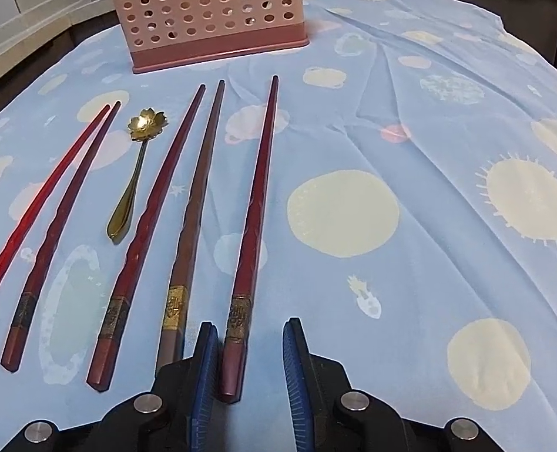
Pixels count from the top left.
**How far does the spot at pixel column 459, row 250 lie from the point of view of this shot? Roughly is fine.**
142 mm

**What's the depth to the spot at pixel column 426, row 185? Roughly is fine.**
171 mm

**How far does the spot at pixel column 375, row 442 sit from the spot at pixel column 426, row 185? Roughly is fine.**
136 mm

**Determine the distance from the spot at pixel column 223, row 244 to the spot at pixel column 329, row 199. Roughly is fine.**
54 mm

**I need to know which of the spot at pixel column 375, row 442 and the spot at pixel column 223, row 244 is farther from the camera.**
the spot at pixel column 223, row 244

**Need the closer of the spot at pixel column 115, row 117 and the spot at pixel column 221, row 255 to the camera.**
the spot at pixel column 221, row 255

